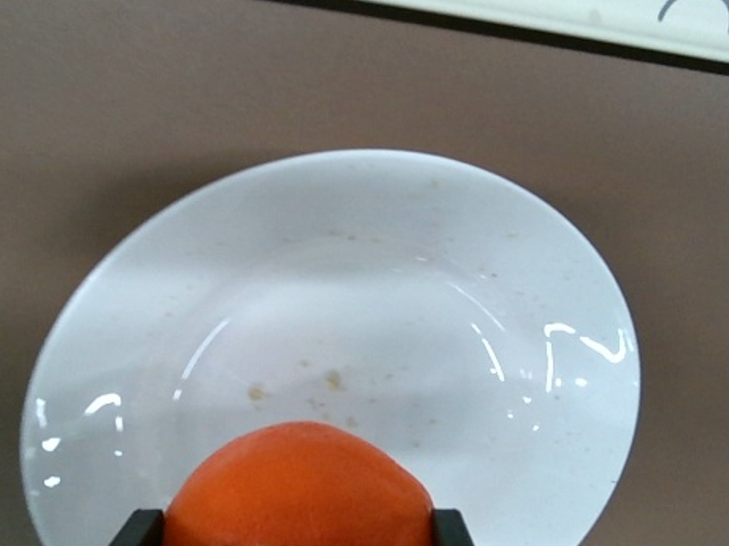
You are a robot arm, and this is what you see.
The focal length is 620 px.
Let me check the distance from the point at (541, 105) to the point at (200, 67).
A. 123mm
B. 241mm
A
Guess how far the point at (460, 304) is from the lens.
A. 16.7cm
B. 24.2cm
B
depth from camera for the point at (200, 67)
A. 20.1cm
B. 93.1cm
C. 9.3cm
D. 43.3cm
A
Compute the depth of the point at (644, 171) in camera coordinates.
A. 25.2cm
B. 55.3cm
A
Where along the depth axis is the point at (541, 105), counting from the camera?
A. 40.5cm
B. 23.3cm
B
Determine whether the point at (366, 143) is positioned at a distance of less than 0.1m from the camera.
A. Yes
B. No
B
